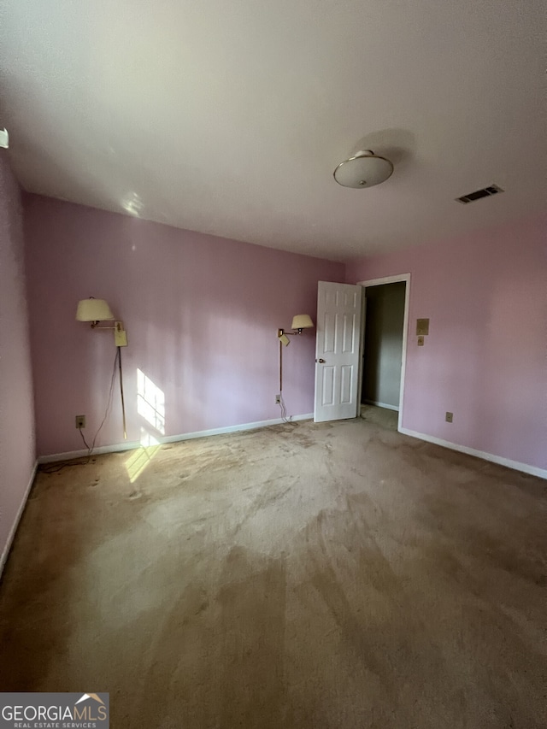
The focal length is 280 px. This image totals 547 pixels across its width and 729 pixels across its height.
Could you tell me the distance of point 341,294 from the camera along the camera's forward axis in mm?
4355

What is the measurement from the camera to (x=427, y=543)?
183 centimetres

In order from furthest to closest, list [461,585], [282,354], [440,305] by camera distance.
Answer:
[282,354] → [440,305] → [461,585]

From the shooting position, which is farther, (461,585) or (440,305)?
(440,305)

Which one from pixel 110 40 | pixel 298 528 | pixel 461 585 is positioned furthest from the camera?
pixel 298 528

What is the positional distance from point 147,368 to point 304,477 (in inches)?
83.0

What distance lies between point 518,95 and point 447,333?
2455mm

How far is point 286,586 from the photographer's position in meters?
1.48

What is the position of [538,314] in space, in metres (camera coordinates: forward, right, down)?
(2.75, 2.57, -0.48)

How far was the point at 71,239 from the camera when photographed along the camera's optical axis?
2814 millimetres

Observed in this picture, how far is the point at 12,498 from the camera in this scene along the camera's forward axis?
1.84 metres

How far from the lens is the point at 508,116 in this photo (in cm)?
152

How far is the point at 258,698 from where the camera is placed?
3.34ft

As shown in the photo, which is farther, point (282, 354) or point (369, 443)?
point (282, 354)

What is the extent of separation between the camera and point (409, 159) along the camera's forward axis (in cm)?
191

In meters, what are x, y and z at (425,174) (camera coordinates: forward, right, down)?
(2.08, 1.12, -1.40)

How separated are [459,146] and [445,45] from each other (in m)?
0.73

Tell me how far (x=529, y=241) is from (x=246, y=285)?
3.08 metres

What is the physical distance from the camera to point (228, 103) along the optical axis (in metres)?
1.51

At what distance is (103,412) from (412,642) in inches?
124

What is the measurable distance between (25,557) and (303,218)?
3458mm

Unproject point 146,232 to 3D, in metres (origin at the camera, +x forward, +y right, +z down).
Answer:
(3.16, -1.42, -1.48)
